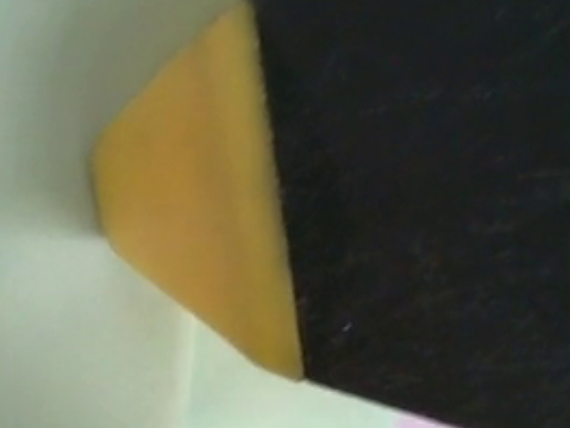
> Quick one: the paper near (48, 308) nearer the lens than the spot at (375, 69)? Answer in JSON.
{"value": false}
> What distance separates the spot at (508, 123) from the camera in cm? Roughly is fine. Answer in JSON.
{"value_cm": 6}
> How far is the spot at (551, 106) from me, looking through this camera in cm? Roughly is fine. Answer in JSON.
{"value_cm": 6}
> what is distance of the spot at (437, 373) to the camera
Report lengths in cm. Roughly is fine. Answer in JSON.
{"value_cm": 7}
